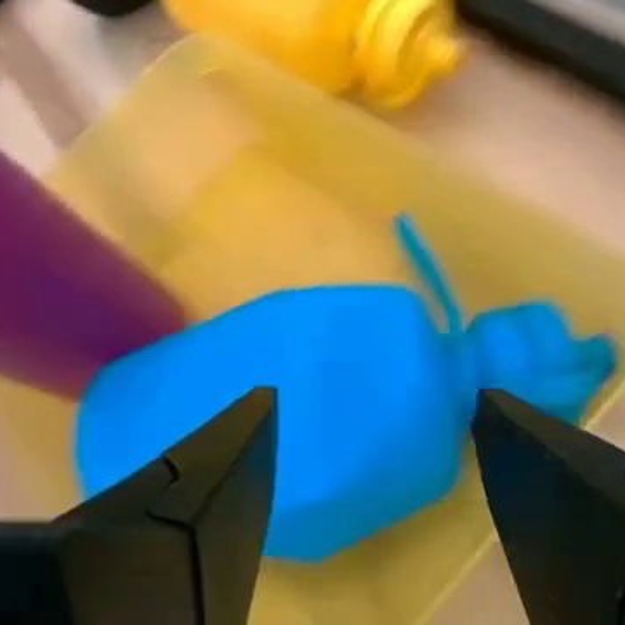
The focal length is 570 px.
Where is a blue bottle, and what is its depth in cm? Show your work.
Position in the image: (375, 375)
Endpoints: (284, 290), (399, 520)
Size in pixels = √((399 − 284)² + (520 − 290)²) = 257 px
Physical size ≈ 8.9 cm
Depth = focal length × physical size / size in pixels = 570 × 8.9 / 257 = 19.7 cm
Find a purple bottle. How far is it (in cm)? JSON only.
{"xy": [19, 294], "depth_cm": 19.2}
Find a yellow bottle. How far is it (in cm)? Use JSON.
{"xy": [370, 49], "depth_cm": 26.6}
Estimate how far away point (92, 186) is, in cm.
35.9
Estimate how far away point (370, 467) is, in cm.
17.3
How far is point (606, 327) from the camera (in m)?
0.23
